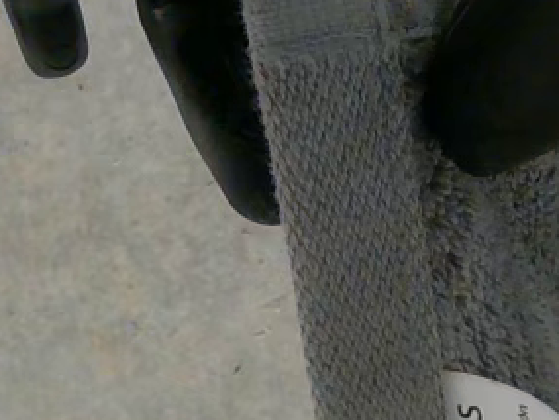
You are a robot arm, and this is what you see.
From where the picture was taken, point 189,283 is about 668 mm away.
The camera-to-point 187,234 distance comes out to 670 mm.
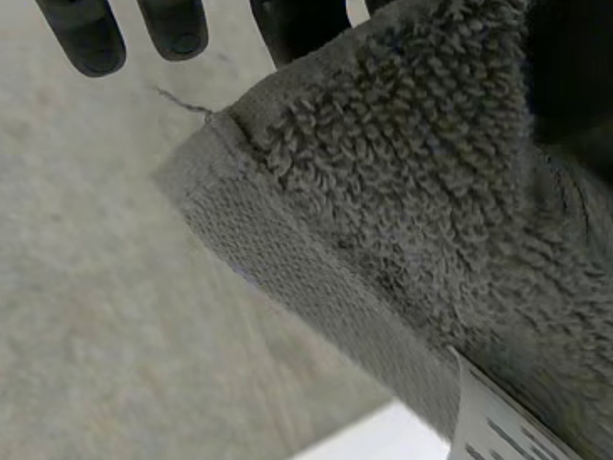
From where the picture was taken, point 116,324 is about 653 mm away.
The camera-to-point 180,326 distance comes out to 676 mm.
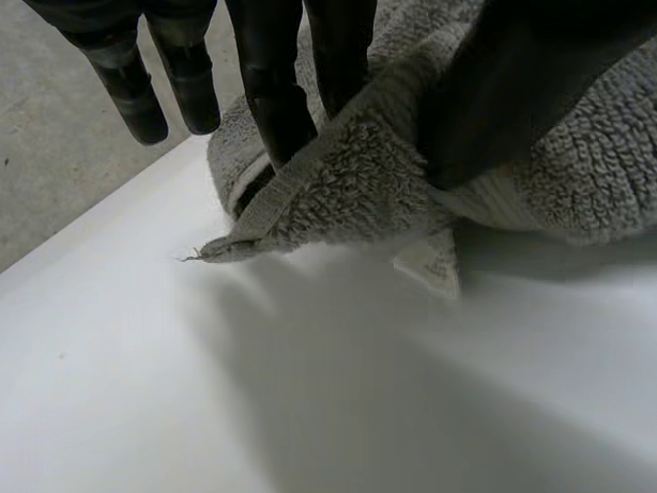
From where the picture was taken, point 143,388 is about 258 mm away.
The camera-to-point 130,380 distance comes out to 269 mm.
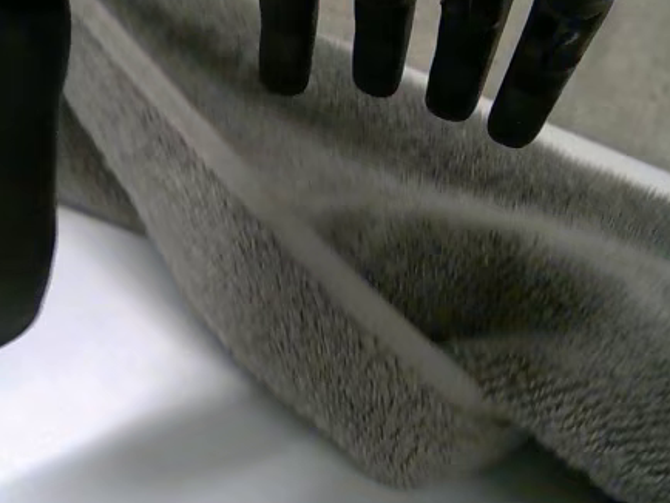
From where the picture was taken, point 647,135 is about 607 mm away.
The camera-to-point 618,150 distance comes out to 624 mm.
